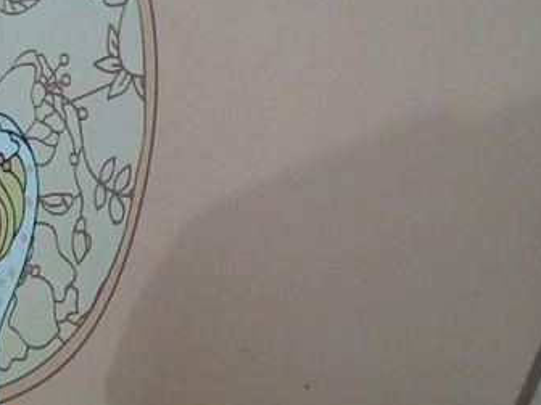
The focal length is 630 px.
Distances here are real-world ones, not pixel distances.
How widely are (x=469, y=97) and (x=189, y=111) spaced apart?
0.045m

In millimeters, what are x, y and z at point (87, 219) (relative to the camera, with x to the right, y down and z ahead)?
(-33, 3, 114)

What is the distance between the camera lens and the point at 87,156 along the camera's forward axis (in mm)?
115

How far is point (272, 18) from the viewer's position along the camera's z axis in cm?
9.9

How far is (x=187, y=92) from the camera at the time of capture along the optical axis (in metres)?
0.106

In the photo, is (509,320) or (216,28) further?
(216,28)

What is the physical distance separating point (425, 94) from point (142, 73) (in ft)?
0.164

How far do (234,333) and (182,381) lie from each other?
0.50 inches

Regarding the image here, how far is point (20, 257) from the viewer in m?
0.121

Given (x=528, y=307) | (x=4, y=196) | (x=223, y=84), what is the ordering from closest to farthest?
(x=528, y=307), (x=223, y=84), (x=4, y=196)

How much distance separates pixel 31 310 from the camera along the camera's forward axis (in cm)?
11.9

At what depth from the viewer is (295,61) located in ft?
0.317

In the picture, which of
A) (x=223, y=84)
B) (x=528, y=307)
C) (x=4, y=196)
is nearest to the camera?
(x=528, y=307)

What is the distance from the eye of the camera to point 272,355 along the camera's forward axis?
9.5 cm

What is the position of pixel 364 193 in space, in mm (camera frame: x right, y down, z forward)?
(13, -1, 90)

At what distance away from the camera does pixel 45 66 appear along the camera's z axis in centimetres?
12.2

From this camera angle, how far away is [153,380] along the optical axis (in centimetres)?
10.5

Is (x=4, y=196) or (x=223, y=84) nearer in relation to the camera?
(x=223, y=84)

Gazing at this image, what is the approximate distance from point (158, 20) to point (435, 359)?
0.235 ft

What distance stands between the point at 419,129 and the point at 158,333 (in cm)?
5.3

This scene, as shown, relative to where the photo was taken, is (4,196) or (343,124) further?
(4,196)

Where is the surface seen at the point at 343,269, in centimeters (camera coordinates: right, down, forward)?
(1.0, 0.9, 9.1)
